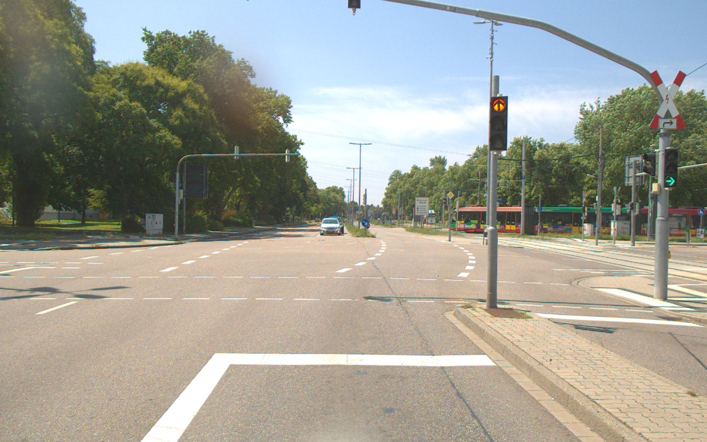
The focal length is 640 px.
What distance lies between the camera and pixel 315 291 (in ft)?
42.7

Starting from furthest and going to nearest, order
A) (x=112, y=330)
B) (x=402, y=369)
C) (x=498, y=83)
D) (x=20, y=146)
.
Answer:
(x=20, y=146), (x=498, y=83), (x=112, y=330), (x=402, y=369)

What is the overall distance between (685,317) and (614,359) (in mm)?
5874

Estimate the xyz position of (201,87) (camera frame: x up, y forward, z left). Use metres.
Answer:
(10.40, 52.21, 12.37)

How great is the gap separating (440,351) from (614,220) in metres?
61.8

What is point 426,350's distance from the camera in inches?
292

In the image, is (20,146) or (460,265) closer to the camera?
(460,265)

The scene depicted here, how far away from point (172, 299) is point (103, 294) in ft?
5.31

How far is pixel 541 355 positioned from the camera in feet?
21.5

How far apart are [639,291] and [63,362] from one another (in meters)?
13.1

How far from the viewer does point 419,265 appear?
21439 millimetres

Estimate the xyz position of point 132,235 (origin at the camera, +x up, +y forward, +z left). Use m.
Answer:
(-0.94, 41.97, 14.52)

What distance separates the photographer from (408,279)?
627 inches

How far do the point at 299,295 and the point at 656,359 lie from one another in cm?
693

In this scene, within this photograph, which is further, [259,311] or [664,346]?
[259,311]

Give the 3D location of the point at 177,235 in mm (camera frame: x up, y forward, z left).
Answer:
(-858, 41360, 11360)

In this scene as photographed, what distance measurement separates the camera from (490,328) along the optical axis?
8.09 meters

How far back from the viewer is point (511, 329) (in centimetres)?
805

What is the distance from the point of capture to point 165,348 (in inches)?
293

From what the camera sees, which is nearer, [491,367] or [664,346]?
[491,367]

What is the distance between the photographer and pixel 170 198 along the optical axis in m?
48.4

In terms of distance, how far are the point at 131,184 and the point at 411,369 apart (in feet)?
136

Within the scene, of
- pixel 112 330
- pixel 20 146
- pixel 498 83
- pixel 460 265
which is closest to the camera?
pixel 112 330
